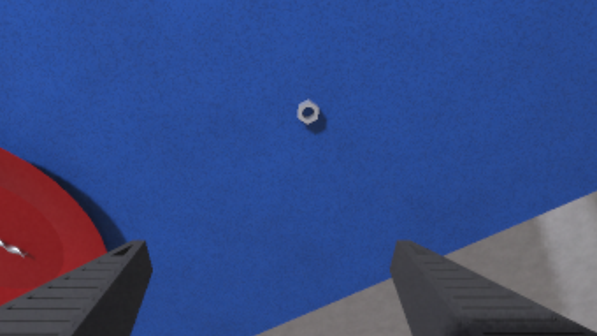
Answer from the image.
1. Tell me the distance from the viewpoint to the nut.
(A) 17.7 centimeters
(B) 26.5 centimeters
(B) 26.5 centimeters
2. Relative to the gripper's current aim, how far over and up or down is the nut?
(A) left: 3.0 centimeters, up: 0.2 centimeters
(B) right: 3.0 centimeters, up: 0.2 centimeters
(B) right: 3.0 centimeters, up: 0.2 centimeters
